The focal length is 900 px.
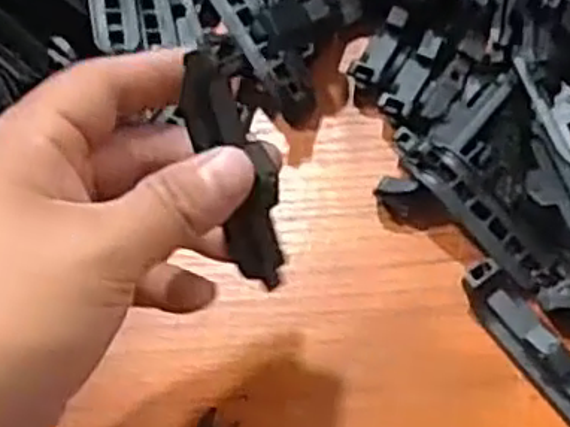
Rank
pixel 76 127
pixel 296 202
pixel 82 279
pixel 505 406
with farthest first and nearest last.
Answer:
1. pixel 296 202
2. pixel 505 406
3. pixel 76 127
4. pixel 82 279

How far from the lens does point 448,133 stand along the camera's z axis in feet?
1.133

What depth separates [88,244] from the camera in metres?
0.220

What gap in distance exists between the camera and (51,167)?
0.233m

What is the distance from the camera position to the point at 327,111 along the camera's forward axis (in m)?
0.378

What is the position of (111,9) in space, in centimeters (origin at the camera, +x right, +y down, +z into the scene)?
(-7.2, -8.5, 38.2)

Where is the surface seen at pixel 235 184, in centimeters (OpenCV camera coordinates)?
(-1.4, -0.8, 24.6)

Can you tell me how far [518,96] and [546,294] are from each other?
0.081 m

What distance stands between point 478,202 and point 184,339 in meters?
0.122

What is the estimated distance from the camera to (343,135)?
37.4cm

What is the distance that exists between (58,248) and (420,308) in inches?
6.36

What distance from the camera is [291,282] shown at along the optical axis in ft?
1.125

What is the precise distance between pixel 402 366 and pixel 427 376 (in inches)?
0.40

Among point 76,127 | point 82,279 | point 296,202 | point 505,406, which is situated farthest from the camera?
point 296,202

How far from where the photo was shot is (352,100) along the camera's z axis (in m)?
0.379

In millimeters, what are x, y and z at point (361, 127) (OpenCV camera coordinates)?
(32, -36, 375)

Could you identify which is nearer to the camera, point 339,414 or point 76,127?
point 76,127

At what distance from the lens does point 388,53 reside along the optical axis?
379 mm

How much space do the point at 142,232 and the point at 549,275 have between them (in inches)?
6.62

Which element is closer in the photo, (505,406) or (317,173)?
(505,406)

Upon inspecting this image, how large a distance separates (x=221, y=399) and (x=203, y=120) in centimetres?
12.0

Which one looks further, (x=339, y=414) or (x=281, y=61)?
(x=281, y=61)

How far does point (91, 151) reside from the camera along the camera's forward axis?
0.838 ft
